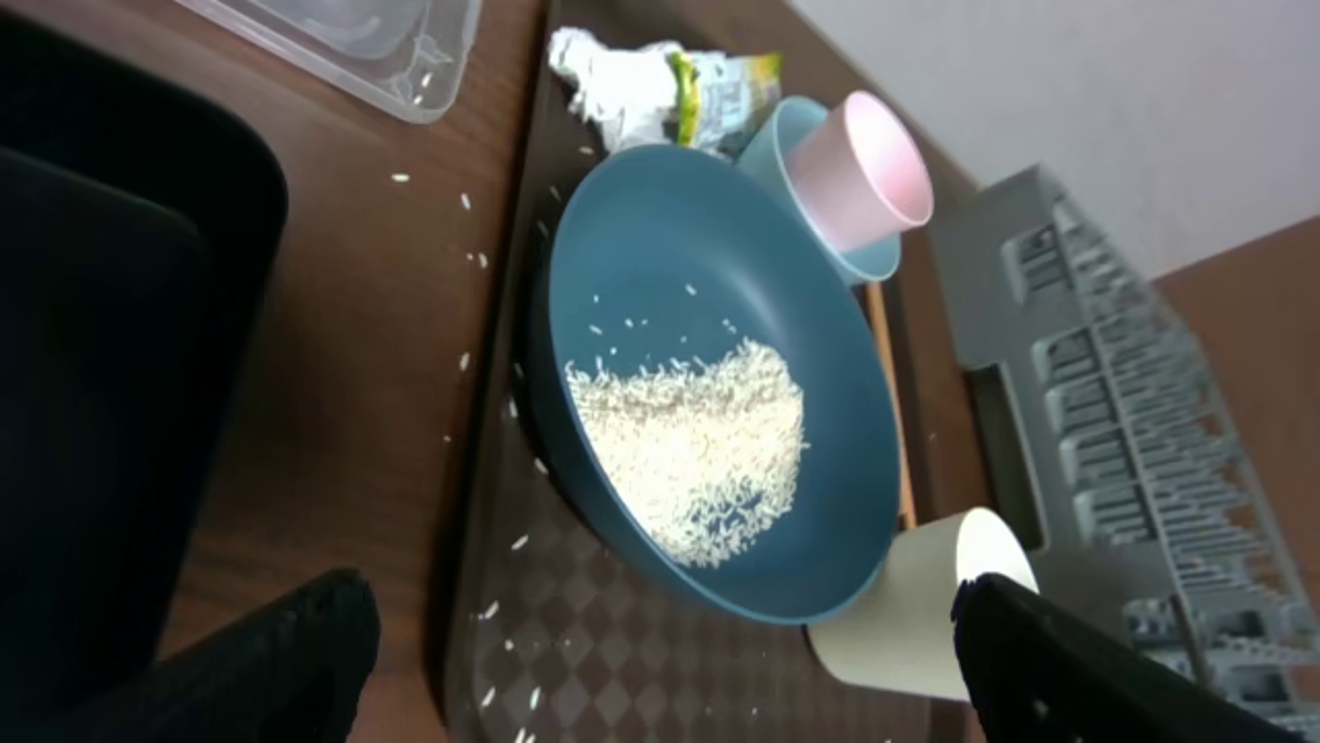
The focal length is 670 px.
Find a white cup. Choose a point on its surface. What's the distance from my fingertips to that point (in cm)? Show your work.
Where the fingertips would meet: pixel (657, 610), depth ~ 9.5 cm
White cup: pixel (881, 647), depth ~ 27.7 cm
Forward = object depth - fingertip depth = 27.7 - 9.5 = 18.2 cm
Right of the fingertips ~ 9.1 cm
Down from the fingertips ~ 8.0 cm
Distance = sqrt(forward**2 + right**2 + down**2) = sqrt(18.2**2 + 9.1**2 + 8.0**2) = 21.9 cm
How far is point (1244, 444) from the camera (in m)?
0.849
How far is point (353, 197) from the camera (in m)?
0.232
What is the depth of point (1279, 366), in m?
0.845
